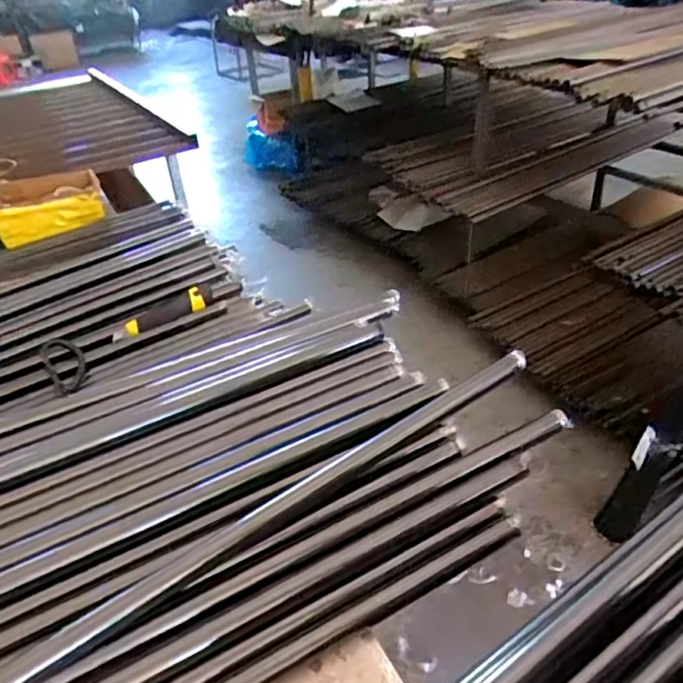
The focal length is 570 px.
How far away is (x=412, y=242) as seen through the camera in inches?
104.44

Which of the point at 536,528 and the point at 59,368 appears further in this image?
the point at 536,528

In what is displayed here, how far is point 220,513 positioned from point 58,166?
1929mm

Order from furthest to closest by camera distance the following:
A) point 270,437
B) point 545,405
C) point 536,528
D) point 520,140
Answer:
1. point 520,140
2. point 545,405
3. point 536,528
4. point 270,437

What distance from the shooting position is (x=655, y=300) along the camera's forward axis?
1.335 metres

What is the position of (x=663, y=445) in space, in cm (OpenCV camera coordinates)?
(71.2, 23.1, 126.7)

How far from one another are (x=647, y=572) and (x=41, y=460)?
573 millimetres

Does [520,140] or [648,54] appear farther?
[520,140]

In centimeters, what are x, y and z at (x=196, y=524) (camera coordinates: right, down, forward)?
(-13.9, 17.5, 54.3)

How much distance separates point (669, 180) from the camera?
243.5 cm

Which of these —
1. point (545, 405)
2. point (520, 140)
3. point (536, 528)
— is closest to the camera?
point (536, 528)

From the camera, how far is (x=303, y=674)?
467 mm

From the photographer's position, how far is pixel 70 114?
194.3cm

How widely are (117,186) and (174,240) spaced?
1245mm

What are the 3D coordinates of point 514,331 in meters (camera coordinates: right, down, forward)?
(0.572, -0.034, 1.880)

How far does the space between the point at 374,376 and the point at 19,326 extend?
54.5 centimetres

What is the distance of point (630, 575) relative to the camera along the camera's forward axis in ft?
1.433

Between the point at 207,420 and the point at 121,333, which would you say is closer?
the point at 207,420

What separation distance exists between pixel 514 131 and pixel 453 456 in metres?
1.830

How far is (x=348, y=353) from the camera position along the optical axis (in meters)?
0.691

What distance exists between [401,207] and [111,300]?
6.496ft

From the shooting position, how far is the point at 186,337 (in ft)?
2.707

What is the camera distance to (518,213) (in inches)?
81.44
